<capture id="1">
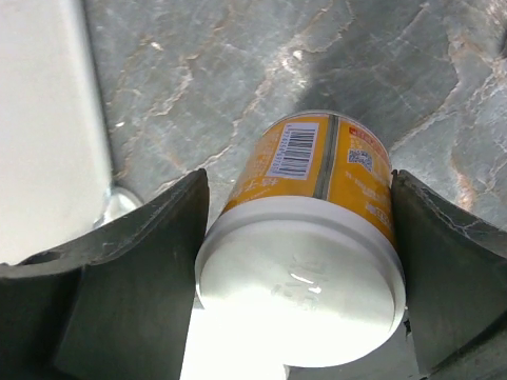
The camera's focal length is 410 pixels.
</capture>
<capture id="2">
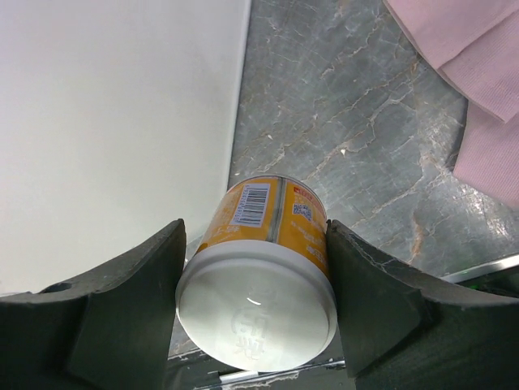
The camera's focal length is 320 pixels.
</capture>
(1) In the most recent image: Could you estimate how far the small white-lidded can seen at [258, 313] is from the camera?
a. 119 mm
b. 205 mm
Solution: a.
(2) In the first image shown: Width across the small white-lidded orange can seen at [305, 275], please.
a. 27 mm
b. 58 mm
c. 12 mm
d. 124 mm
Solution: b.
